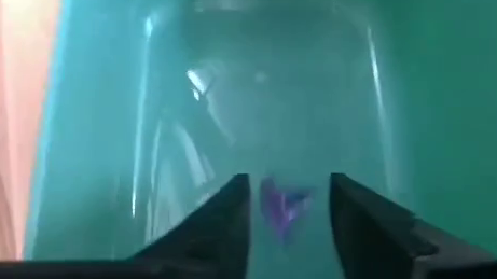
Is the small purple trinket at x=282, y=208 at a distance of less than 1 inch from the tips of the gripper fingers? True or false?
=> false
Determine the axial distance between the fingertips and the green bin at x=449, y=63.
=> ~35 millimeters
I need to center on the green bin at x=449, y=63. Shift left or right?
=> right
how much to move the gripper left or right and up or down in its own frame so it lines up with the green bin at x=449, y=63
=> 60 millimeters to the right, 33 millimeters up
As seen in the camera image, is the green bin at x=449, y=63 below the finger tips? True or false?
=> false
